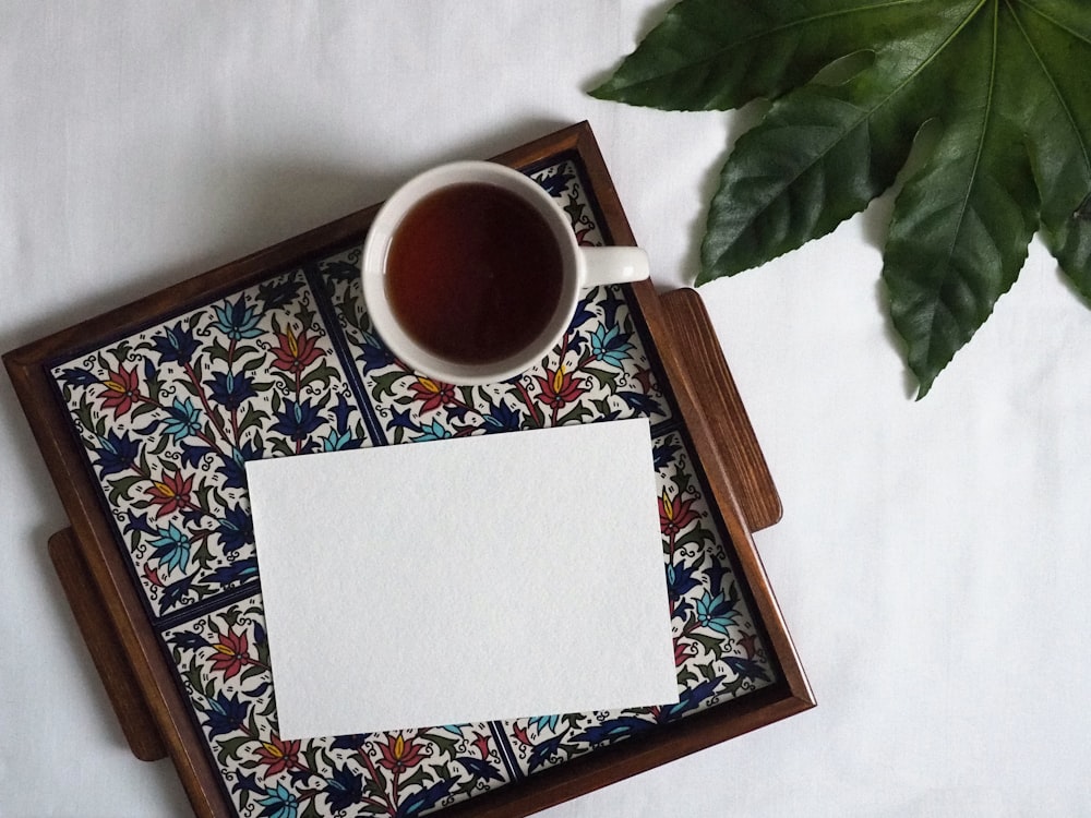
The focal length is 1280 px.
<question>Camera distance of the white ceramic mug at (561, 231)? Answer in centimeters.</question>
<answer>50.6cm</answer>
